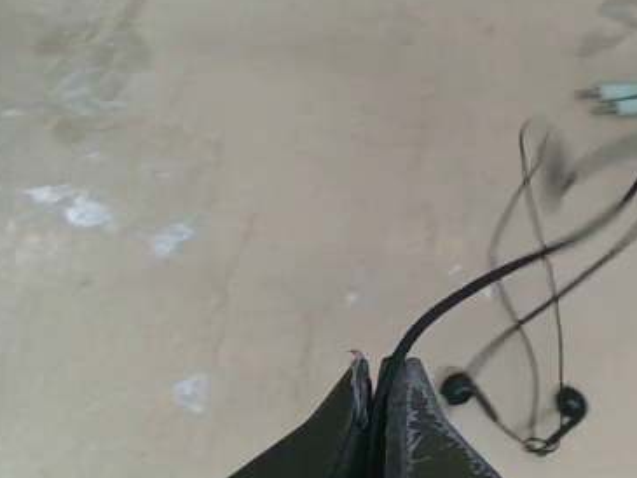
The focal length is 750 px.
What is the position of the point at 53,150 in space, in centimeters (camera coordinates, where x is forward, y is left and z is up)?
(34.1, 11.2, 3.8)

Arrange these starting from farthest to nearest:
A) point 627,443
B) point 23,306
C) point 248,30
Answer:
point 627,443
point 248,30
point 23,306

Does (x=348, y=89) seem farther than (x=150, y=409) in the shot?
Yes

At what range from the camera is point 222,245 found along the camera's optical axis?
1.160 feet

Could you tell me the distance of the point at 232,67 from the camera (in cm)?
35.8

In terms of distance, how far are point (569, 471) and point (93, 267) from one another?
0.852 ft

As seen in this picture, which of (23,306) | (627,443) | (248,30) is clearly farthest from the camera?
(627,443)

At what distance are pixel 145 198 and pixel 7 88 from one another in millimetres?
71

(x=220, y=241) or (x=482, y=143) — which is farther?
(x=482, y=143)

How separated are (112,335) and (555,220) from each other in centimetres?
22.6

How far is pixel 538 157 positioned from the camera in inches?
15.26

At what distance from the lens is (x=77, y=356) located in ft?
1.115

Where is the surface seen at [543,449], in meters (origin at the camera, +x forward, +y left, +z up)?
(0.382, -0.119, -0.111)

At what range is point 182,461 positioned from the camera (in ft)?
1.137

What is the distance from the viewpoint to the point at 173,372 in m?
0.347

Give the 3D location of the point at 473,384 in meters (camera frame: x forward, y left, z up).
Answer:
(0.373, -0.079, -0.074)

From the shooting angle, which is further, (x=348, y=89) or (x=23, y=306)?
(x=348, y=89)

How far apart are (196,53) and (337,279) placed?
12.3cm

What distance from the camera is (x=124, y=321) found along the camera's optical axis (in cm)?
34.4

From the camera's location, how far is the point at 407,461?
9.4cm

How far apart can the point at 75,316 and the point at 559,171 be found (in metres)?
0.247

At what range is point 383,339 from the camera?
1.205ft

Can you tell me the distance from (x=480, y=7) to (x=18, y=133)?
0.228 metres
